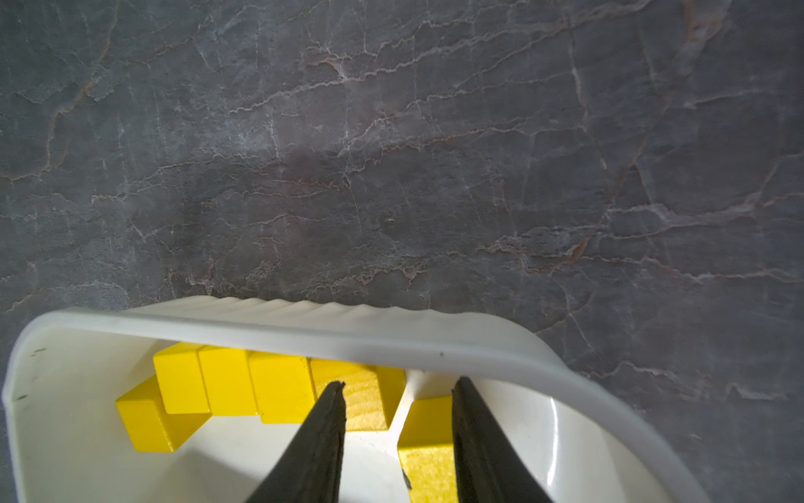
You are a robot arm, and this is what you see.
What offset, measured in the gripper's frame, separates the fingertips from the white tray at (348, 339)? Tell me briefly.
13mm to the left, 35mm up and 8mm back from the fingertips.
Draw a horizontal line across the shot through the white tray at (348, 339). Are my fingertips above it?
No.
